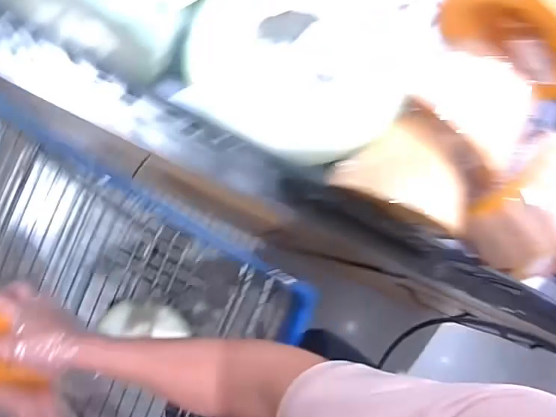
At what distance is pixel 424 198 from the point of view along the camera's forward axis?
36.7 centimetres

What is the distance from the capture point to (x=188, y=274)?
0.763 meters

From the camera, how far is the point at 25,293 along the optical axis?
0.495 meters

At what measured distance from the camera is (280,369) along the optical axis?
1.161ft

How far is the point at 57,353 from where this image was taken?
0.420 m

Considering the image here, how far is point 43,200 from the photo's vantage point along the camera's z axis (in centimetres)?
69.3

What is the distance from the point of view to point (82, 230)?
72.9cm

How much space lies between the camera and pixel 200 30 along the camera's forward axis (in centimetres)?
33.4
